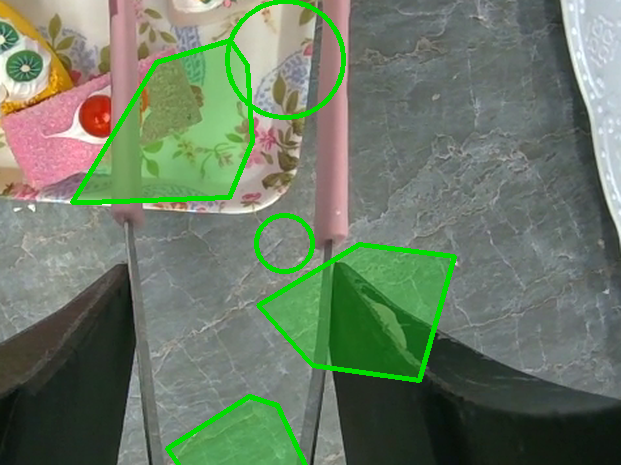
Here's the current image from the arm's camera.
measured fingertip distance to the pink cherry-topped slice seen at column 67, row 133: 8 centimetres
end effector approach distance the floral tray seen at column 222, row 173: 8 centimetres
